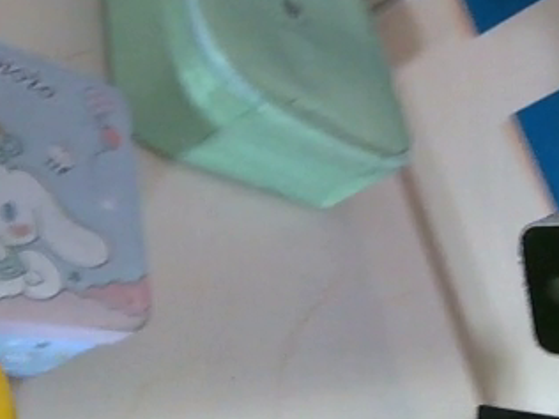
> How far from the camera would you say point <324, 259> is in millimetres? No need to be exact. Tell me briefly.
Approximately 587 millimeters.
> Point <7, 195> is how far from the camera in millimetres? No need to be exact. Tell me briefly.
The camera is 284 millimeters from point <7, 195>.
> Now find how far point <266, 207> is from point <149, 119>. I need it in millimetres. No need to be exact. Tell me briefly.
About 137 millimeters.
